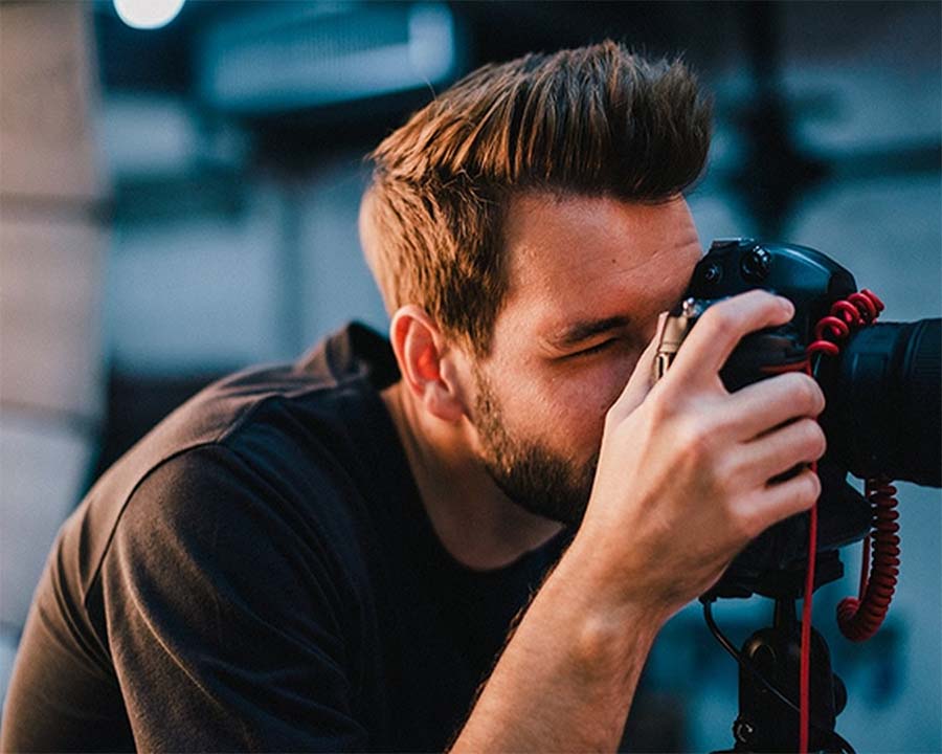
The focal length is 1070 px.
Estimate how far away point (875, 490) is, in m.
0.790
